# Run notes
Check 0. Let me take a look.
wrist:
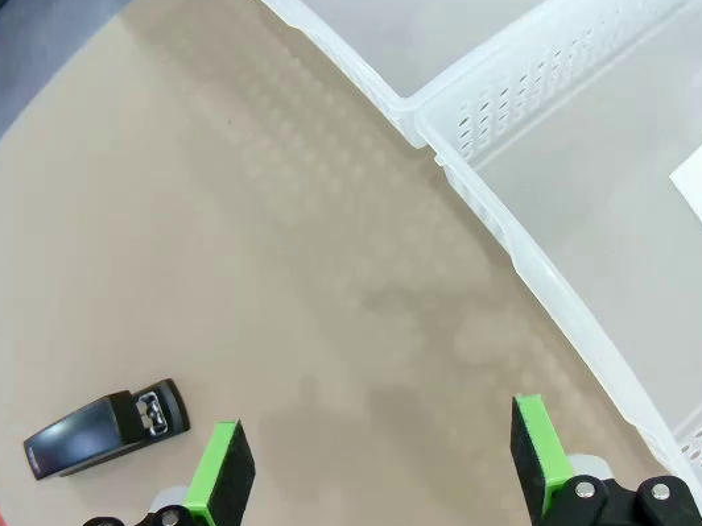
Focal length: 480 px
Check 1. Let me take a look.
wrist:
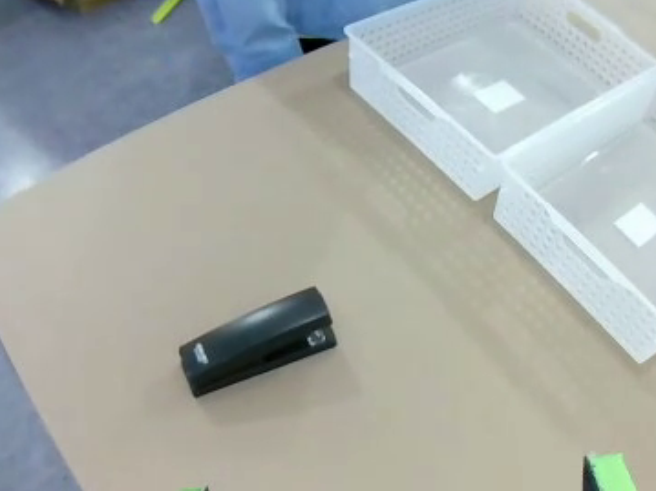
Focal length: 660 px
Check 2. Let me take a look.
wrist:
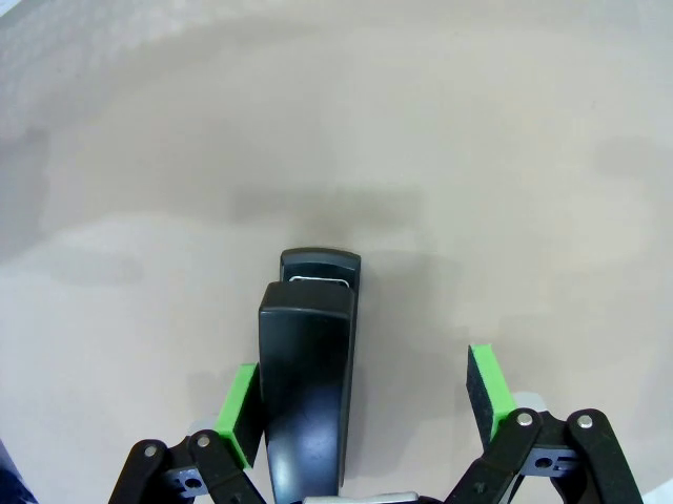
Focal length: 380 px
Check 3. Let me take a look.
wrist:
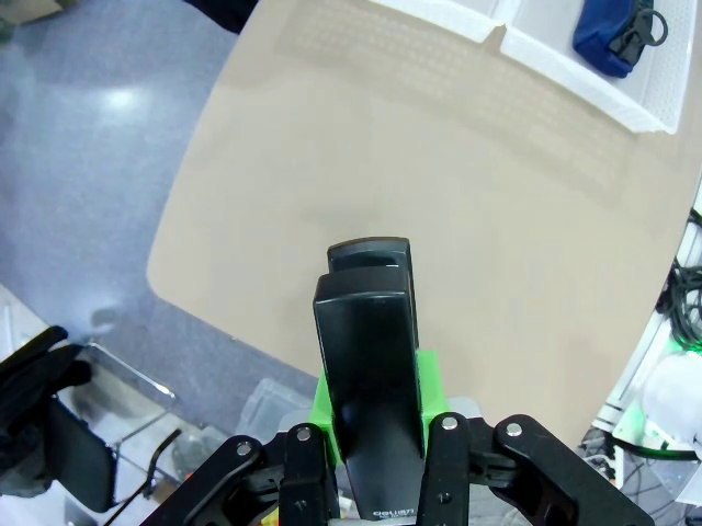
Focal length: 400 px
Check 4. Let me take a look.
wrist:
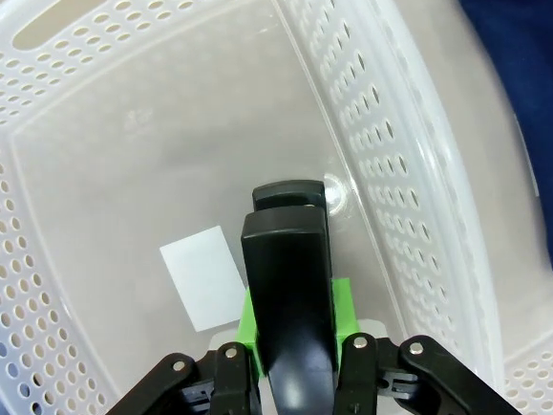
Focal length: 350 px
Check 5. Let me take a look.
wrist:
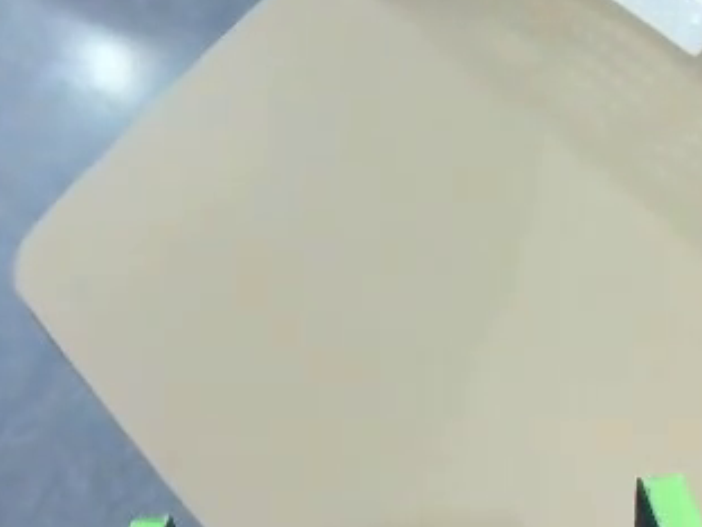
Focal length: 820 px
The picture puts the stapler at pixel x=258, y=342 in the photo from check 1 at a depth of 47 cm.
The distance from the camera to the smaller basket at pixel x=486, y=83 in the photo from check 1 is 72 cm.
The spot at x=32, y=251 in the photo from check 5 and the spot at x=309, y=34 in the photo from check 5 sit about 25 cm from each other.
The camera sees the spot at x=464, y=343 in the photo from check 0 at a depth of 24 cm.
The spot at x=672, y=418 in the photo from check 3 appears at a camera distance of 45 cm.
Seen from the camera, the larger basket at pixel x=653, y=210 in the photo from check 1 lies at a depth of 63 cm.
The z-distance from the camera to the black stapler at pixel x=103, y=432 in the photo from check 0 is 21 cm.
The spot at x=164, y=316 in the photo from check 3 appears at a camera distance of 146 cm.
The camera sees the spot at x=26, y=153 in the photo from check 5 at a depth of 175 cm.
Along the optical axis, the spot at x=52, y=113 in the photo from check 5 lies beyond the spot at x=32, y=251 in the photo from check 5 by 121 cm.
